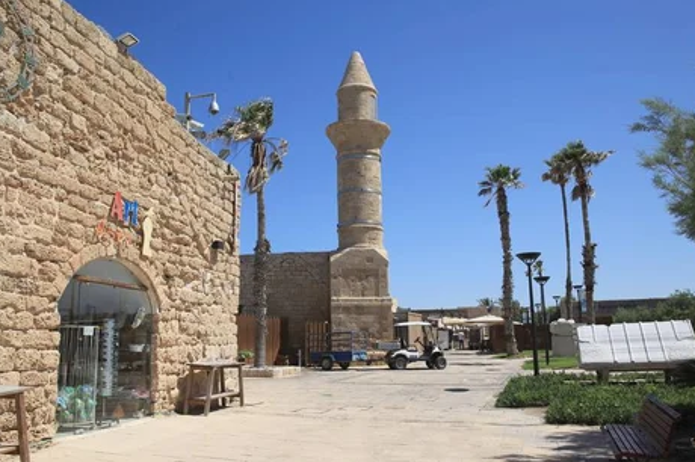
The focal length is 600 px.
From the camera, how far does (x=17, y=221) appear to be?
6162 mm

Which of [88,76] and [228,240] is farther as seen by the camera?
[228,240]

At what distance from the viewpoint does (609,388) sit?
1142 centimetres

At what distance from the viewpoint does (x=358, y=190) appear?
25.1 m

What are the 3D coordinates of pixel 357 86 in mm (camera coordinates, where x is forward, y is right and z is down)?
(25823, 422, -6100)

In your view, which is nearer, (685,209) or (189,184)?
(685,209)

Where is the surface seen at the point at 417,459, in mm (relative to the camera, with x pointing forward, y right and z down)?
(6340, 749, 2440)

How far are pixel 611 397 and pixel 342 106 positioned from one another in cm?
1844

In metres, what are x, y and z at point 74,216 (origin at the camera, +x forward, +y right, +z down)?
(7.04, -3.14, -0.16)

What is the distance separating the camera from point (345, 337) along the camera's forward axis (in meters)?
24.8

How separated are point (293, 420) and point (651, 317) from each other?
3777 cm

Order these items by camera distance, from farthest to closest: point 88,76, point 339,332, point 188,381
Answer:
point 339,332 → point 188,381 → point 88,76

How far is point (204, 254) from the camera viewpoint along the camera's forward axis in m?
10.4

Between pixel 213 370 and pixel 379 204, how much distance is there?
16.4 metres

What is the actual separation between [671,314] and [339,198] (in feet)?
87.2

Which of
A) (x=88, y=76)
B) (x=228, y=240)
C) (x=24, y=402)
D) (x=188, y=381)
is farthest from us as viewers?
(x=228, y=240)

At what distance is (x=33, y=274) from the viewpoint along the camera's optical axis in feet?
20.9

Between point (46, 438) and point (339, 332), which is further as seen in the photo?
point (339, 332)

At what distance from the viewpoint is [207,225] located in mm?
10638

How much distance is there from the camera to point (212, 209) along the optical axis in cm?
1085

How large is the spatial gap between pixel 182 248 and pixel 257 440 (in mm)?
3542

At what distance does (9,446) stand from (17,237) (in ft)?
6.63

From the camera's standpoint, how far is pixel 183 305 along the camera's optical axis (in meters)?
9.63
